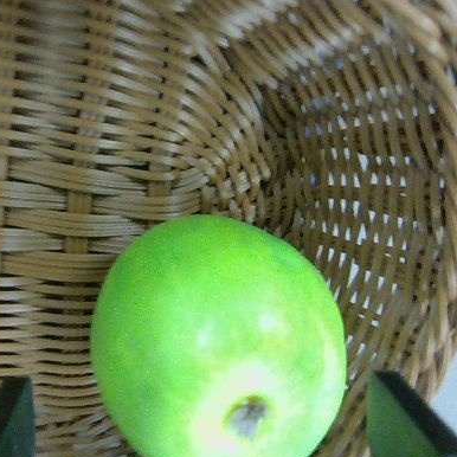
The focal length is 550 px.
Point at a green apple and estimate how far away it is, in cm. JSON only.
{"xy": [218, 341], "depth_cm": 15.4}
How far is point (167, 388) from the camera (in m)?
0.157
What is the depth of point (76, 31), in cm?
18.7
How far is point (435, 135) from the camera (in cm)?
16.8
